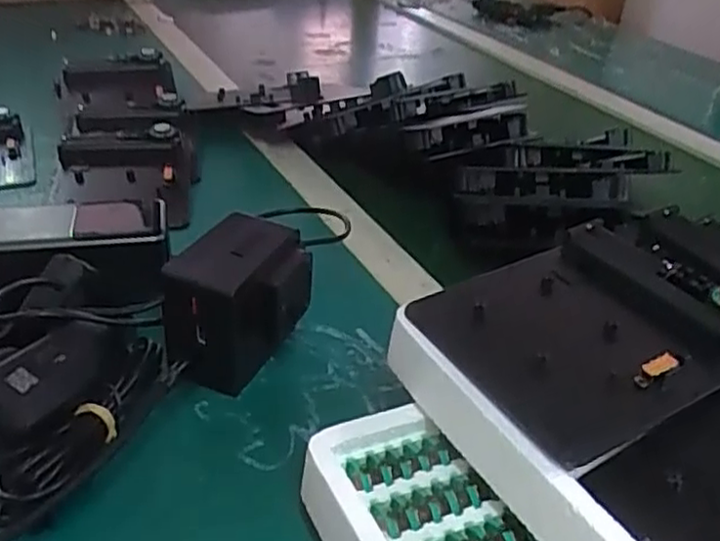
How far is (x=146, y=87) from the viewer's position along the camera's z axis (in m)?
0.73

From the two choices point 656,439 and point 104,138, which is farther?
point 104,138

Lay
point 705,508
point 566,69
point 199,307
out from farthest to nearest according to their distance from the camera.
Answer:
point 566,69 > point 199,307 > point 705,508

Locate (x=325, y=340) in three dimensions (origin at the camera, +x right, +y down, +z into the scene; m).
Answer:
(-0.021, 0.043, 0.429)

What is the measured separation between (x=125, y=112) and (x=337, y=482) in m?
0.51

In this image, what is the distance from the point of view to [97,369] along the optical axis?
1.148 ft

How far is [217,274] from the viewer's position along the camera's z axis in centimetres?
36.1

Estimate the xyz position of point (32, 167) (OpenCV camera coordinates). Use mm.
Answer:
(-287, -90, 605)

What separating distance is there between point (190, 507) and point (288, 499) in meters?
0.05

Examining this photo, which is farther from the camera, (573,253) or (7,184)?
(7,184)

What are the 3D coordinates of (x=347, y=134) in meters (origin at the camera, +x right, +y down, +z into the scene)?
(-0.012, -0.127, 0.653)

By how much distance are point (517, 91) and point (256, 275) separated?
0.48 meters

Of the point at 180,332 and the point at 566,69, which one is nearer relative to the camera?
the point at 180,332

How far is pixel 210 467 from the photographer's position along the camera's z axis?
343 millimetres

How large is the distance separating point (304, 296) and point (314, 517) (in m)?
0.13

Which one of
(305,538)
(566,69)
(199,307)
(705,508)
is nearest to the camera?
(705,508)

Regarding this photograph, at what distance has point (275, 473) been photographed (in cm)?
34.1

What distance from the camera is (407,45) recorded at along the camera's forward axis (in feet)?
3.62

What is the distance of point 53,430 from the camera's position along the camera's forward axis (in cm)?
32.6

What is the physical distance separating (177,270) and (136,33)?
79.3 centimetres

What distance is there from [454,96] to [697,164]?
0.25 metres

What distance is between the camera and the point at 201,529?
31.3 cm

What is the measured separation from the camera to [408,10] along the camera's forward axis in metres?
1.32
